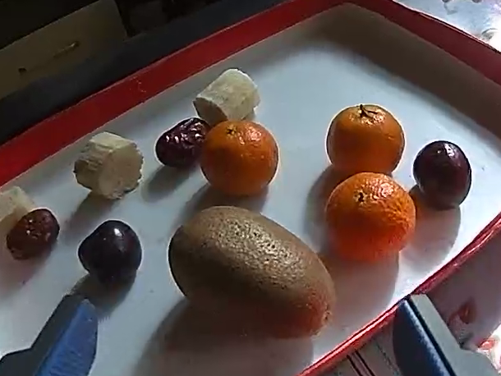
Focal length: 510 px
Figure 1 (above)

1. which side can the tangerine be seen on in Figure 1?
Right.
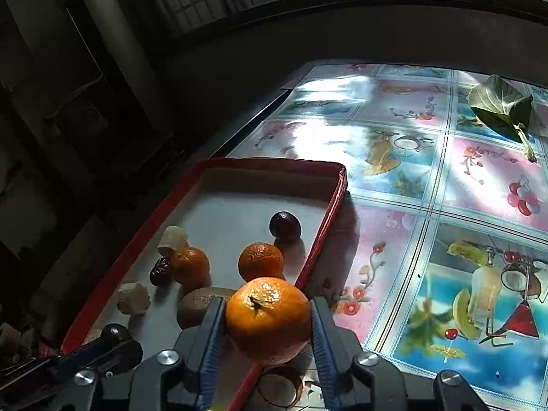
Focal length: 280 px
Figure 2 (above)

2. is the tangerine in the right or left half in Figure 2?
Left.
